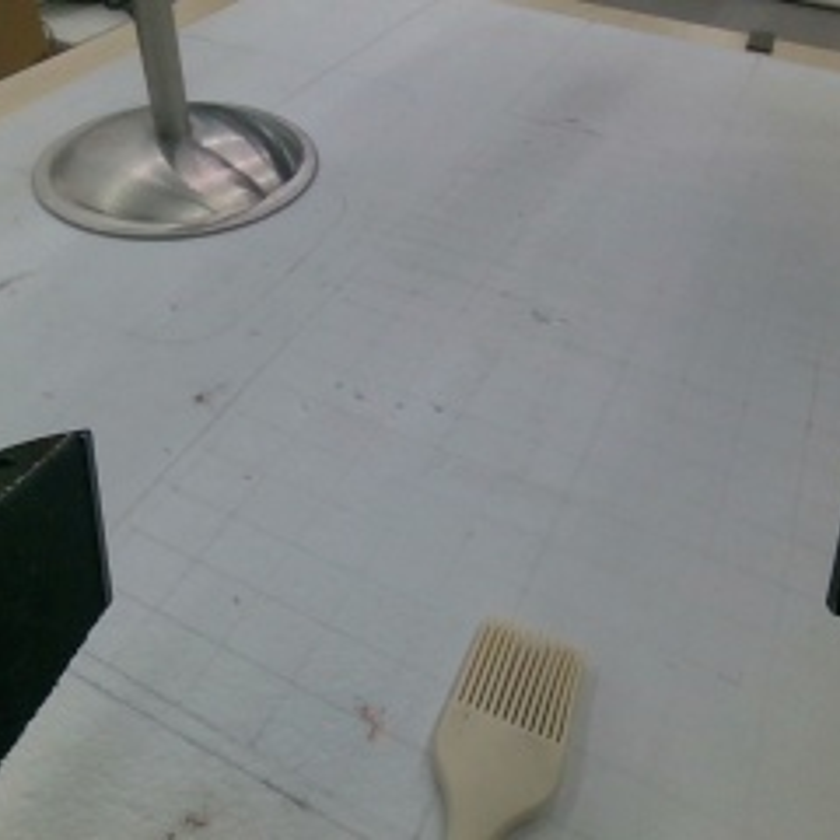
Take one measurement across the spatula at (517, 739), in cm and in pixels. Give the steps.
Real size ≈ 3.3 cm
Edges: (438, 722), (564, 750)
Apparent size = sqrt((564 - 438)^2 + (750 - 722)^2) = 129 px
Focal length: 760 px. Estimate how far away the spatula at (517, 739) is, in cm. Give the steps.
Distance from the camera = focal length * real size / apparent size = 760 * 3.3 / 129 = 19.4 cm
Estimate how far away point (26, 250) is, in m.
0.35
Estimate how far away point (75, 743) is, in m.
0.20
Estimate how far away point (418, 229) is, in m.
0.37
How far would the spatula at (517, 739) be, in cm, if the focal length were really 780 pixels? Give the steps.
Distance from the camera = focal length * real size / apparent size = 780 * 3.3 / 129 = 20.0 cm
